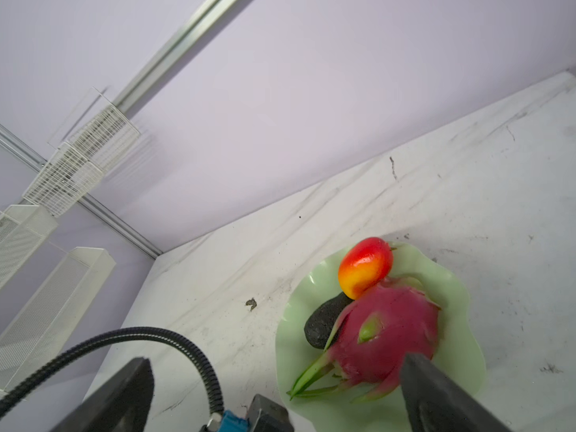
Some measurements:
Measured from the camera, the dark avocado at (324, 321) is 342 mm away.
Measured from the camera, the magenta dragon fruit at (387, 335) is 267 mm away.
Measured from the camera, the surface at (283, 329) is 371 mm away.
Measured from the camera, the surface at (430, 421) is 81 mm away.
Measured from the camera, the surface at (3, 157) is 684 mm away.
Measured from the camera, the surface at (333, 88) is 528 mm away.
The distance from the camera to the surface at (170, 93) is 565 mm.
In this photo, of the surface at (451, 51) and the surface at (44, 112), the one closer to the camera is the surface at (451, 51).
